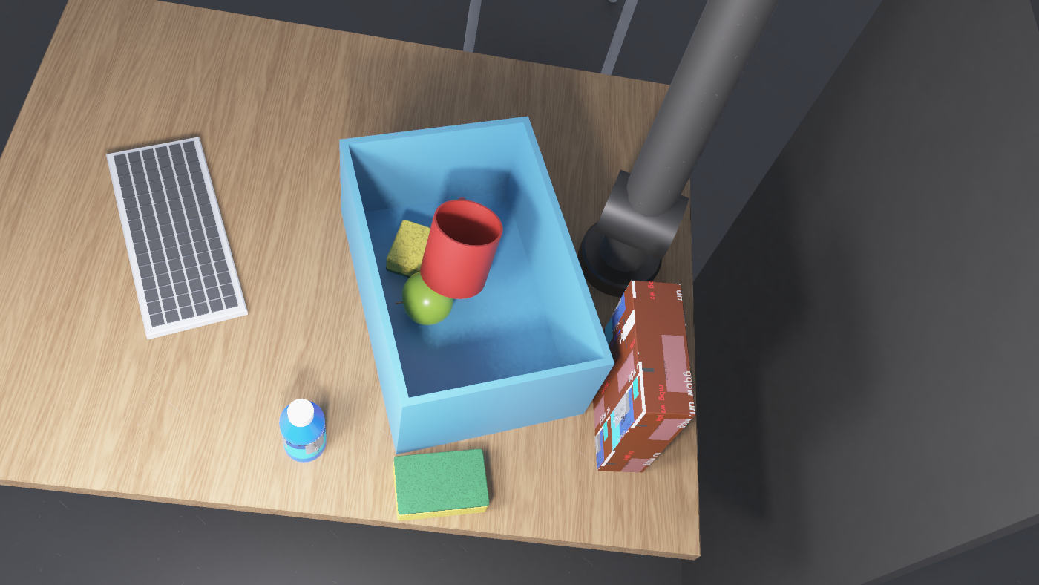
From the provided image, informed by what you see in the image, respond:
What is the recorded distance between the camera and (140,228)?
1.250m

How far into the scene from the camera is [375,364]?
122.8 centimetres

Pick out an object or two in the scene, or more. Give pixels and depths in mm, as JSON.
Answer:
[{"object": "keyboard", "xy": [175, 237], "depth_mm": 1254}, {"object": "mug", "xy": [456, 259], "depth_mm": 1154}]

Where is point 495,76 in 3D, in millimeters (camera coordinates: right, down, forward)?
(-40, -358, 1503)

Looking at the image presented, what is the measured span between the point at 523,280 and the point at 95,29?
2.564 feet

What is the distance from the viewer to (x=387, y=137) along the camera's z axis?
1199mm

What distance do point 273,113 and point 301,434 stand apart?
1.833 ft

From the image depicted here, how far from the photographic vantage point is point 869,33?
4.623 feet

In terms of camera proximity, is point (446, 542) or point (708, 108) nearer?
point (708, 108)

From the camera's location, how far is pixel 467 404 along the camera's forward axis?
107.9 cm

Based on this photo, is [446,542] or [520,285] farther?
[446,542]

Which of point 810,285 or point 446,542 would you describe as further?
point 446,542

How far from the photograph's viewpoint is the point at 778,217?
66.06 inches

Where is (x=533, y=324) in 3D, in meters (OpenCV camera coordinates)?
(0.020, 0.046, 1.291)

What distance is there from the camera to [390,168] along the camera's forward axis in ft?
4.123

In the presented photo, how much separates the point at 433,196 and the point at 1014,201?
2.490ft

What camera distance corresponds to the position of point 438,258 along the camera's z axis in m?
1.166

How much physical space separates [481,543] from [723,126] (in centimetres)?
136.2
